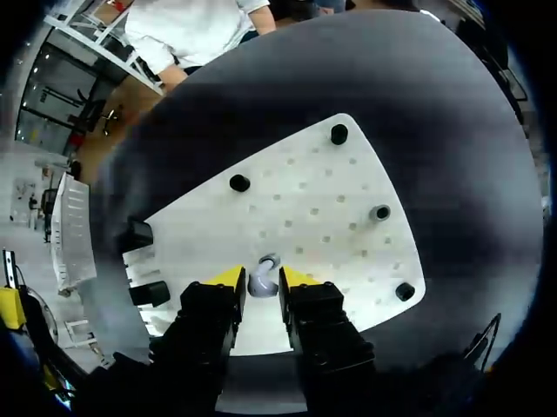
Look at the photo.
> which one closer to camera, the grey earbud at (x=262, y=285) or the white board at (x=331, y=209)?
the grey earbud
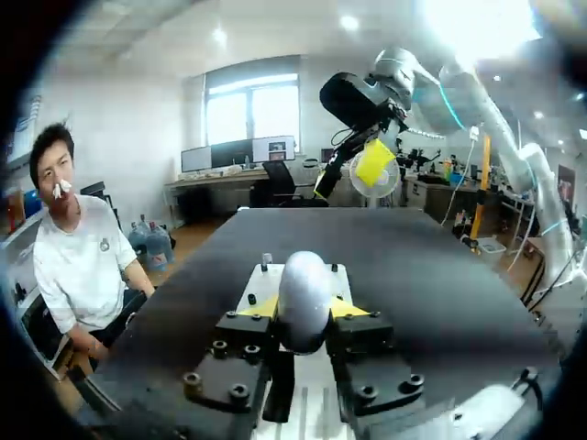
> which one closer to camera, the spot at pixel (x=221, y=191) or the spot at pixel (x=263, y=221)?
the spot at pixel (x=263, y=221)
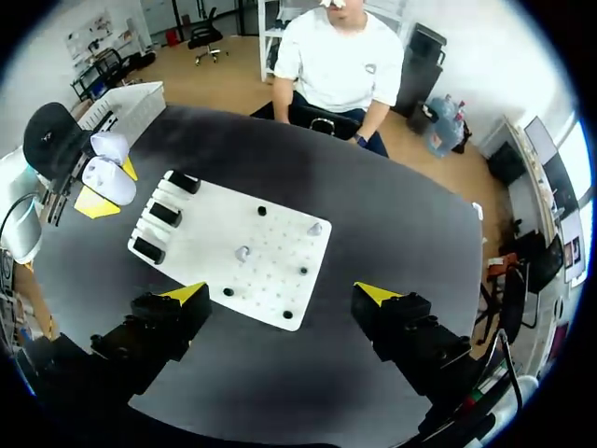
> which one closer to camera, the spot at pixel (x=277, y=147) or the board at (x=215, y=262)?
the board at (x=215, y=262)
